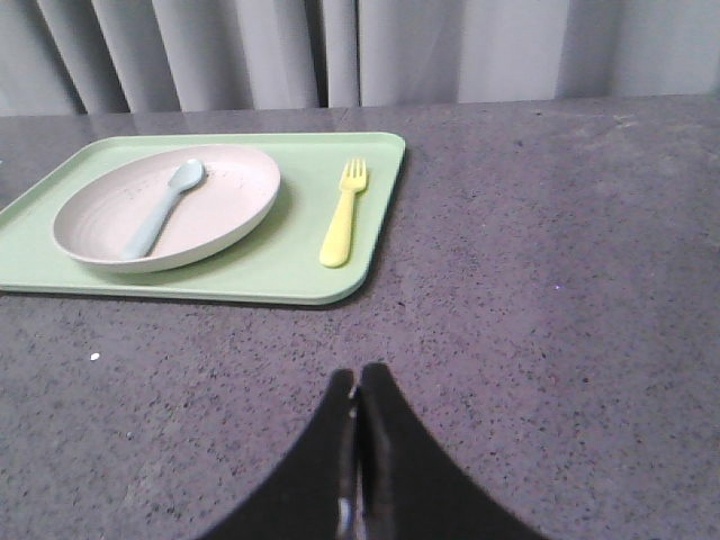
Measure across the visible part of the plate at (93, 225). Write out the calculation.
True size ≈ 18.9 cm
Edge pixels: (54, 238), (279, 182)
Size in the image = √((279 − 54)² + (238 − 182)²) = 232 px
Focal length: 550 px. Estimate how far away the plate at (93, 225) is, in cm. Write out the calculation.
Distance from the camera = focal length × true size / size in the image = 550 × 18.9 / 232 = 44.8 cm
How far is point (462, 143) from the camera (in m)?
0.573
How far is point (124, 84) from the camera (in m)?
0.751
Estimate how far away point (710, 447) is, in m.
0.275
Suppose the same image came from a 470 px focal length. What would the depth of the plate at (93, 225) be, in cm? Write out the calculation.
Distance from the camera = focal length × true size / size in the image = 470 × 18.9 / 232 = 38.3 cm
